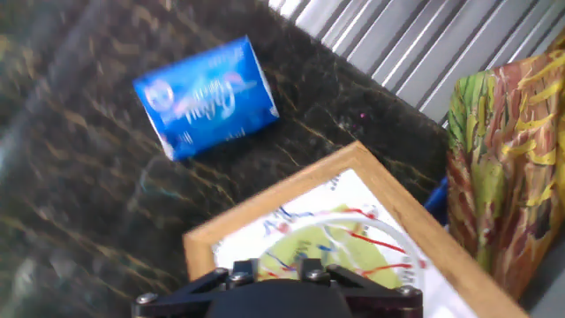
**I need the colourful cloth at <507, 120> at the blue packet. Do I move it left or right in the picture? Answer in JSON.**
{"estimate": "left"}

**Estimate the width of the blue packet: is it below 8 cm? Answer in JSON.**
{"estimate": false}

